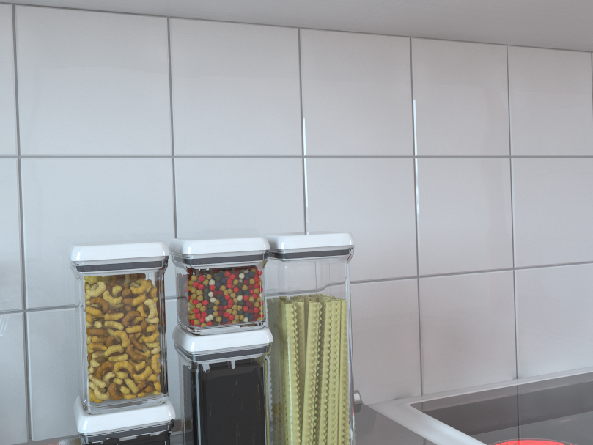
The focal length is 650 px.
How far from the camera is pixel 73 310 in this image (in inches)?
32.1

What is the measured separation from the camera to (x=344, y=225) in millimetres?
956

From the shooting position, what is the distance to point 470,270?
3.42 feet

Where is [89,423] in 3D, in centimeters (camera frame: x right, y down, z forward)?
(-20, 19, 62)

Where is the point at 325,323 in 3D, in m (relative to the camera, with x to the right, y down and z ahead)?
(0.03, 0.11, 0.72)

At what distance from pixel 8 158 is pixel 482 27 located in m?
0.68

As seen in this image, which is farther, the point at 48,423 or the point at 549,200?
the point at 549,200

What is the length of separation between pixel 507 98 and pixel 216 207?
53 cm

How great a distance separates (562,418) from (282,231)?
452mm

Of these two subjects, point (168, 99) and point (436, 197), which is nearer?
point (168, 99)

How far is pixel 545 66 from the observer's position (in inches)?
43.3

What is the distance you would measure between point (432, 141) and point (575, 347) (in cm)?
45

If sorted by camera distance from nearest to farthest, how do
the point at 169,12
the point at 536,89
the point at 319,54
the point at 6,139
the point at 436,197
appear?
the point at 6,139
the point at 169,12
the point at 319,54
the point at 436,197
the point at 536,89

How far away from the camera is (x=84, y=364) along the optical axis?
24.5 inches

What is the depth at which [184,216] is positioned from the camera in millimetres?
867

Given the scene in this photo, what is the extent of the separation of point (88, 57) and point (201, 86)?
0.48 feet

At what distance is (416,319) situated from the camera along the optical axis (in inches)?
39.6

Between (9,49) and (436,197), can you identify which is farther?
(436,197)

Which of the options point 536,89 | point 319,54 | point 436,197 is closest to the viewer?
point 319,54

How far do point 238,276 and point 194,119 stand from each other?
0.28 m

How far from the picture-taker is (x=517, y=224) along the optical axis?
1.08 metres

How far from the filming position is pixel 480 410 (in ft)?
2.97

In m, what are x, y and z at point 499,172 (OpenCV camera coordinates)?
(0.33, -0.08, 1.06)
